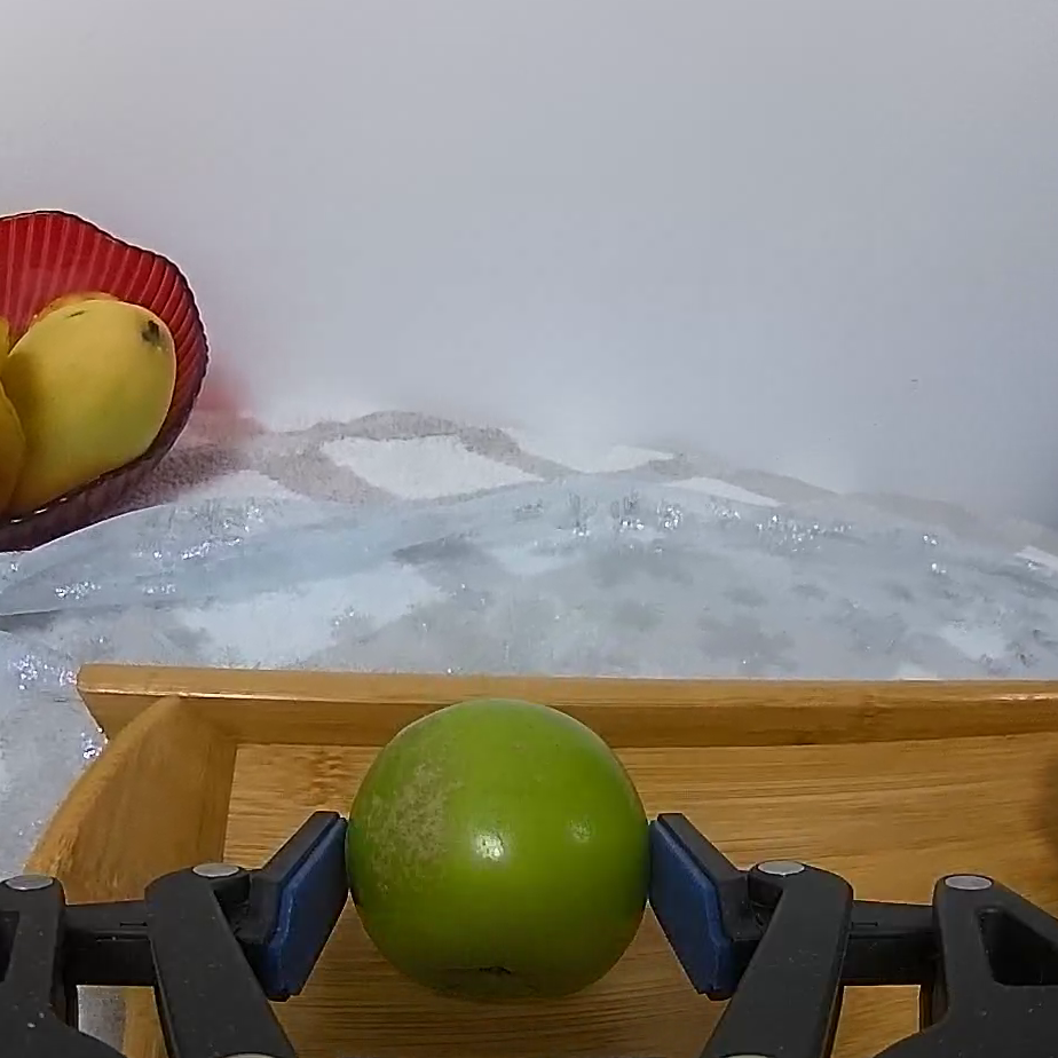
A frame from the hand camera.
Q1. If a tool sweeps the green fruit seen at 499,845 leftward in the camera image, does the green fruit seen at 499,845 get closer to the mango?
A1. yes

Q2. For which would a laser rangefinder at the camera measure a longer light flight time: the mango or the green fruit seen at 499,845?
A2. the mango

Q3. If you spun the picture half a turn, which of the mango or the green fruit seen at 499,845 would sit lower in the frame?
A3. the mango

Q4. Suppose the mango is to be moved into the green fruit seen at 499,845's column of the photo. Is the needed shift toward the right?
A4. yes

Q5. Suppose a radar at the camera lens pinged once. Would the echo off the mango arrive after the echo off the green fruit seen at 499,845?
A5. yes

